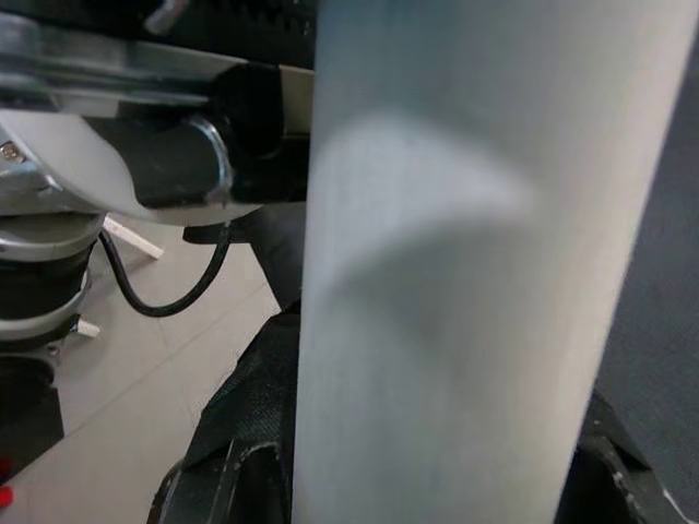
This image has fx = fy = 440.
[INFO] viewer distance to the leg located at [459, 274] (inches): 2.0
